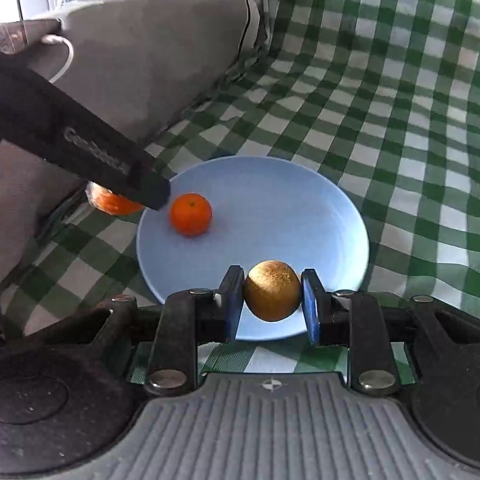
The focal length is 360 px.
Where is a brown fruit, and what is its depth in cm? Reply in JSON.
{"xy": [272, 291], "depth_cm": 12.1}
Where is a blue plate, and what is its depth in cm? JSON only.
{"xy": [277, 179], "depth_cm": 35.5}
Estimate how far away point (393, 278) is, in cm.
29.5
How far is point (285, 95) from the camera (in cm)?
50.1
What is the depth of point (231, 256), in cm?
29.8
